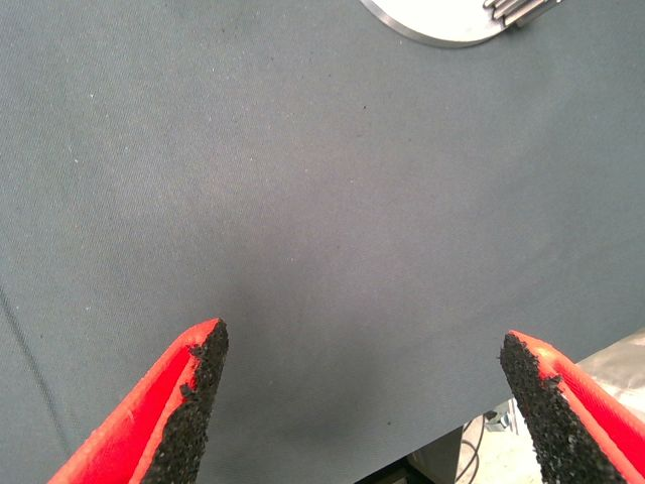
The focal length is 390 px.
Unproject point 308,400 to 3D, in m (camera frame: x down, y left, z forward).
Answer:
(0.076, 0.010, 0.193)

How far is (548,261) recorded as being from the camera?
23.7 centimetres

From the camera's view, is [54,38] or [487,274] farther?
[487,274]

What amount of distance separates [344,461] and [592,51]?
0.925 feet

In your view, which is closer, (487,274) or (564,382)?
(564,382)

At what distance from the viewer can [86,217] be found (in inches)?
6.30

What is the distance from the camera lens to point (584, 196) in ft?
0.798

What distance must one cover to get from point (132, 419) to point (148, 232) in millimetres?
116

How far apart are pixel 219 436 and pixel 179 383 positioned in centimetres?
12.4

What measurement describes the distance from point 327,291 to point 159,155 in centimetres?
9.8

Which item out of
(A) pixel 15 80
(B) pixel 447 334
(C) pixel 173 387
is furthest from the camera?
(B) pixel 447 334

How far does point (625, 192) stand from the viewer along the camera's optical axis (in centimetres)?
25.4

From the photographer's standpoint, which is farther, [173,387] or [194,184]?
[194,184]

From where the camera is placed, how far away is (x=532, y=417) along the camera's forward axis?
0.274ft

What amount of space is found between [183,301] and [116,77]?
9.9 centimetres

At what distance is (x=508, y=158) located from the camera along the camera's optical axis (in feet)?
0.736

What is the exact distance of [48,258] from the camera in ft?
0.513

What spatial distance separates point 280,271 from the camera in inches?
7.34

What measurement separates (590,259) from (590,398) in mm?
211

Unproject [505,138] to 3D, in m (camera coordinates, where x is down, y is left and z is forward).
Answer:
(-0.062, -0.101, 0.223)

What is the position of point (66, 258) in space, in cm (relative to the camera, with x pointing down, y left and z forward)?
(0.5, 10.7, 15.8)

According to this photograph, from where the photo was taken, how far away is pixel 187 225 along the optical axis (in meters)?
0.172

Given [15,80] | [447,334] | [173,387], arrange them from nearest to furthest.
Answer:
[173,387]
[15,80]
[447,334]
